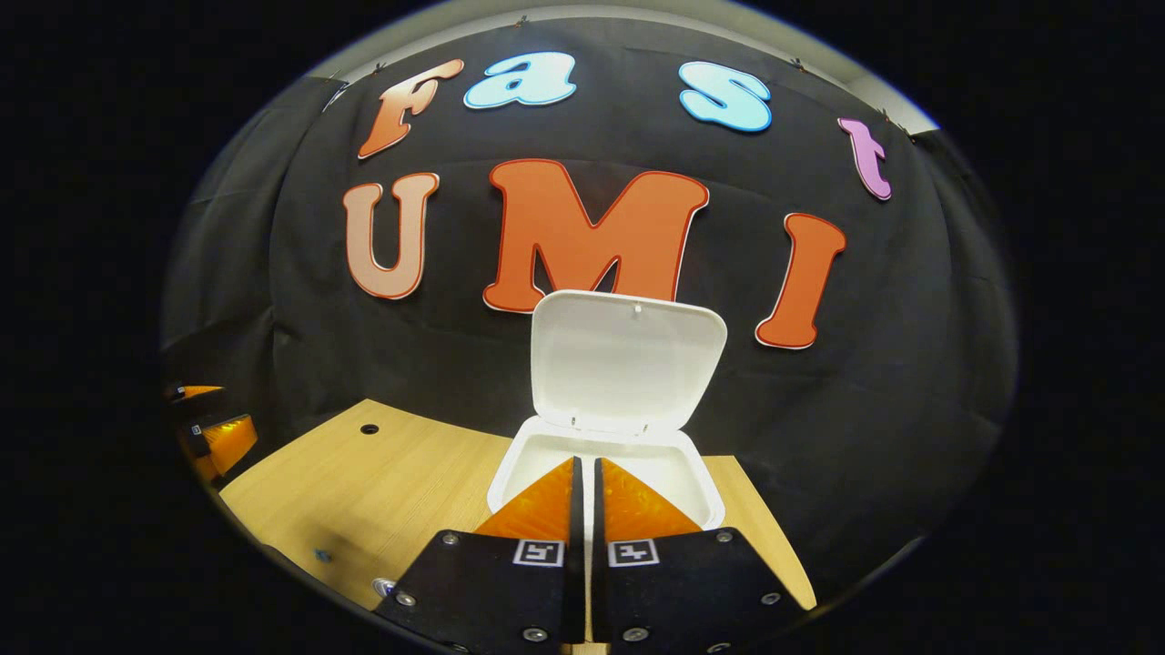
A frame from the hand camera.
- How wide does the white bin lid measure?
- 18.9 cm
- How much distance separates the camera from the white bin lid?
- 28.1 cm
